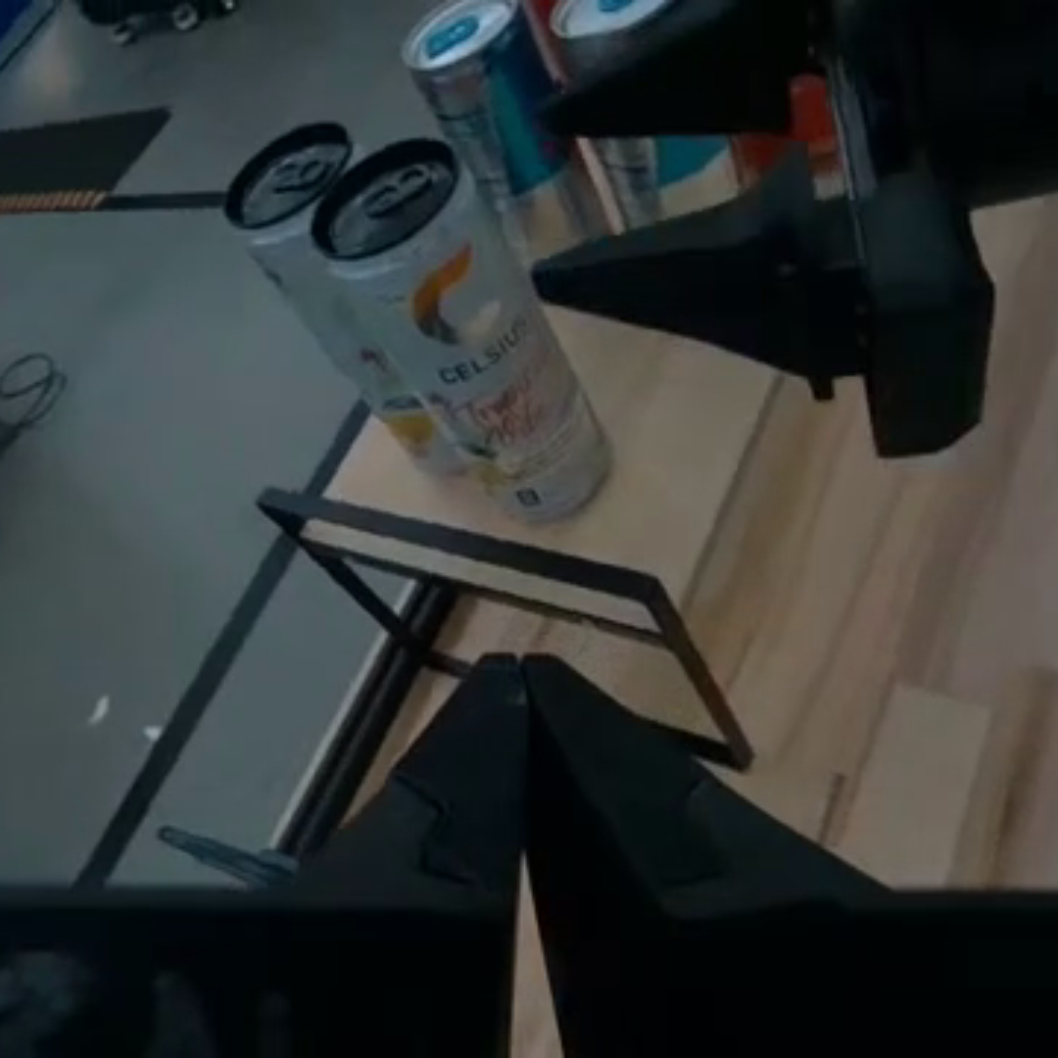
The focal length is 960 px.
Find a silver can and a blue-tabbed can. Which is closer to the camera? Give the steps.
Silver can: at (409, 236), depth ≈ 29.3 cm
Blue-tabbed can: at (474, 60), depth ≈ 38.0 cm
Comparison: 29.3 < 38.0
Closer to the camera: silver can
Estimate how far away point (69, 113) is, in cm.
378.2
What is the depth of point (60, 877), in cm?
170.7
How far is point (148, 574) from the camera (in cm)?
205.1
